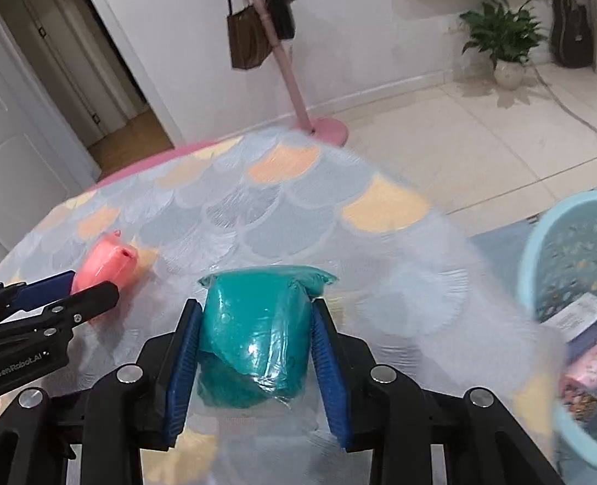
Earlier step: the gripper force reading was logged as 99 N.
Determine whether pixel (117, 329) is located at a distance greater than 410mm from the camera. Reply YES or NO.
NO
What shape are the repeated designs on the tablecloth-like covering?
Fish scales or scallops
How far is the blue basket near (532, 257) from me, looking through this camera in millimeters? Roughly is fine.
~235mm
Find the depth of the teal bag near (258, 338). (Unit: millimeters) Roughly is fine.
~103mm
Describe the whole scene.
A black gripper with blue inner pads is around a shiny teal package above a surface with a scale pattern in grey, white and orange. Part of another robot arm and a pink object are on the left, and a light blue basket holding some items is on the right. Behind them are a tiled floor, a potted plant, a pink stand and a doorway.
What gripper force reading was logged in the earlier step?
99 N
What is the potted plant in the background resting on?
The tiled floor
